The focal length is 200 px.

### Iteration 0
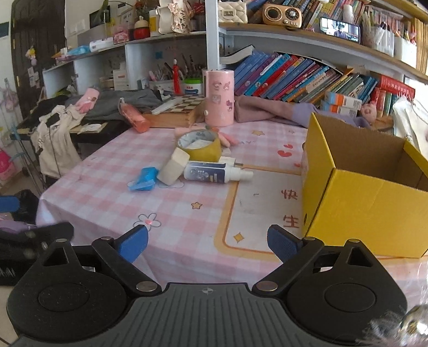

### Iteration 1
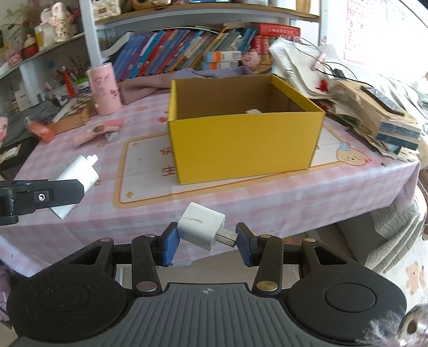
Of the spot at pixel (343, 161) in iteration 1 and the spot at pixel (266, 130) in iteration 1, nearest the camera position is the spot at pixel (266, 130) in iteration 1.
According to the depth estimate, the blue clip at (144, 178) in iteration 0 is 0.32 meters from the camera.
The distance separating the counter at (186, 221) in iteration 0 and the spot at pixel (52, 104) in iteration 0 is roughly 0.84 meters.
